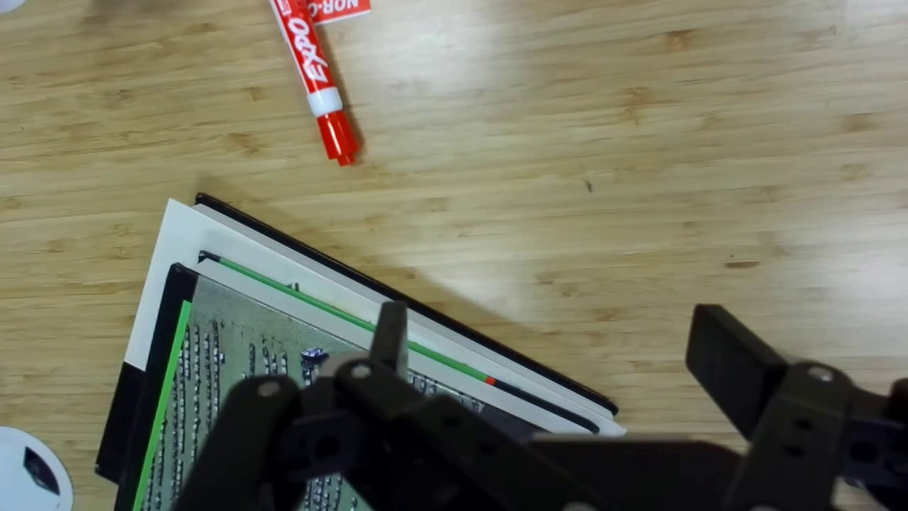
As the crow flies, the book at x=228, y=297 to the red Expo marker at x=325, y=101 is 11.6cm.
